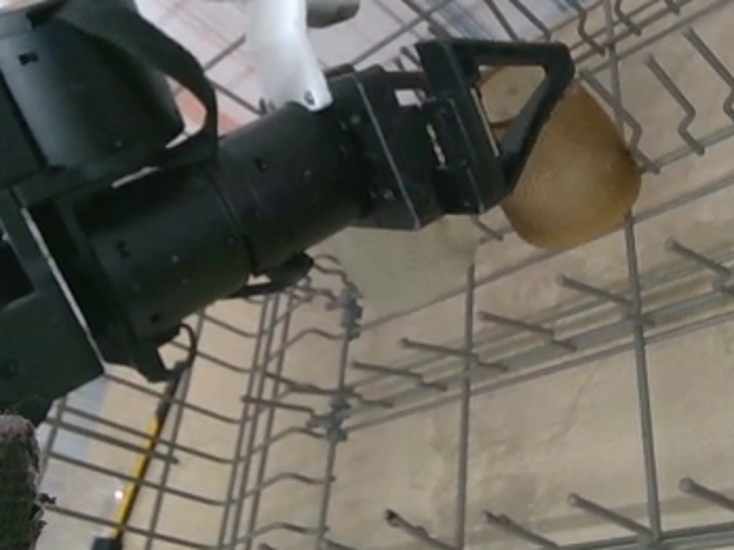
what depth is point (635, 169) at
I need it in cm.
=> about 40.0 cm
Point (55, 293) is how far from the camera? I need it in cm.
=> about 27.6 cm
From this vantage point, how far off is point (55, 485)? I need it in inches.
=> about 35.4 in
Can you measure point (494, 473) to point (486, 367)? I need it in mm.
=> about 62 mm
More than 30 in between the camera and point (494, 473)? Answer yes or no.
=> no
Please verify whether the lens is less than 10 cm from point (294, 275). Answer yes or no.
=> no
